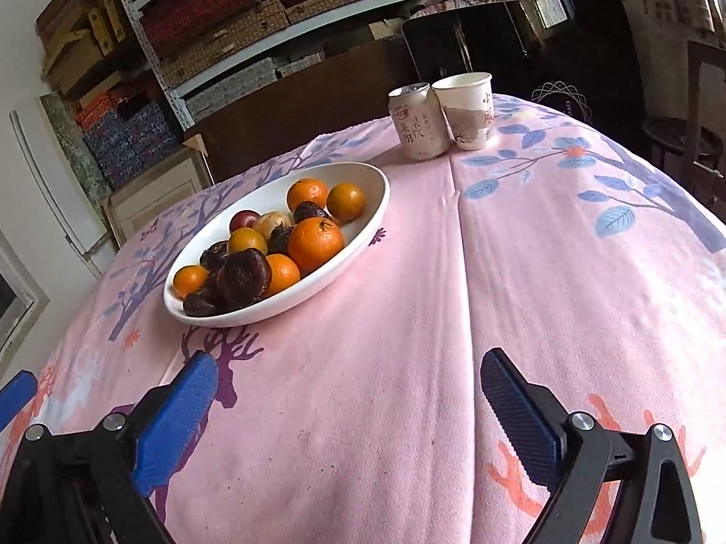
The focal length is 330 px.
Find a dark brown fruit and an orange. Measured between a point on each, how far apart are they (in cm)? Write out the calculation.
Dark brown fruit: at (245, 275), depth ~ 22.3 cm
Orange: at (316, 239), depth ~ 24.9 cm
Difference in the image plane ~ 5.5 cm
Depth difference = 24.9 - 22.3 = 2.6 cm
Total distance = sqrt(difference in the image plane**2 + depth difference**2) = sqrt(5.5**2 + 2.6**2) = 6.1 cm
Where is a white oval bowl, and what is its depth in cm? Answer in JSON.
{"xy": [269, 198], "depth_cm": 41.8}
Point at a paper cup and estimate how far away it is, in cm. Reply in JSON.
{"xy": [462, 94], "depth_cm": 31.3}
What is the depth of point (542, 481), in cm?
6.1
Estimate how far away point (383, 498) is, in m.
0.125
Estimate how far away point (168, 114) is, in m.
1.173
